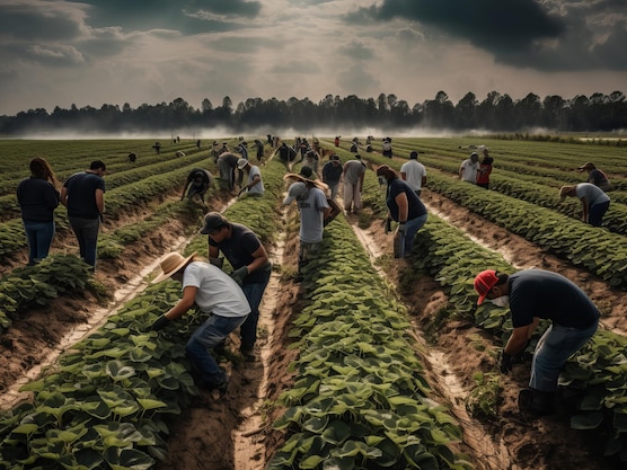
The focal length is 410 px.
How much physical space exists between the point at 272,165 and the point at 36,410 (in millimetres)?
27812

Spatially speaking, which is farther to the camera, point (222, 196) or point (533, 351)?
point (222, 196)

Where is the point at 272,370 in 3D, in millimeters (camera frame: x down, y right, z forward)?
(2065, -630, 6190)

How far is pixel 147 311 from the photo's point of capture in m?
5.60

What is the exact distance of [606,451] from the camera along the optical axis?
412 centimetres

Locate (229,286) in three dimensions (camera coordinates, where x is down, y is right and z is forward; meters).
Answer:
(0.66, -1.08, 5.19)

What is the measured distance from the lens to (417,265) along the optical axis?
380 inches

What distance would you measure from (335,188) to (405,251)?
6279 millimetres

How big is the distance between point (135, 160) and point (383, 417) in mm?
38040

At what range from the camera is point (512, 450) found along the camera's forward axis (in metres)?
4.78

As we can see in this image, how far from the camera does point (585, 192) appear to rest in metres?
10.5

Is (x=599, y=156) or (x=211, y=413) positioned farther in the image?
(x=599, y=156)

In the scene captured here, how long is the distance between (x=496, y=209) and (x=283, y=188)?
40.0ft

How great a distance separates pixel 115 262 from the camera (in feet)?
33.1

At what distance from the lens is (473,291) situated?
7.28m

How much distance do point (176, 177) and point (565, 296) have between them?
2137 cm

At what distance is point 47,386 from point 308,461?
285 centimetres

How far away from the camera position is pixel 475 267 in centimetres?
787

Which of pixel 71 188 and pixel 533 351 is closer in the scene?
pixel 533 351

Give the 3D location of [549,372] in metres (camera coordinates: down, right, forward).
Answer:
(1.58, 2.71, 4.71)

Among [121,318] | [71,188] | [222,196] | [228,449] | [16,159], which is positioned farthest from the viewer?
[16,159]

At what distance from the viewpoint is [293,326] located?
716 centimetres

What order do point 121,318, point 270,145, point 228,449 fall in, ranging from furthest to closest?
point 270,145 > point 121,318 > point 228,449
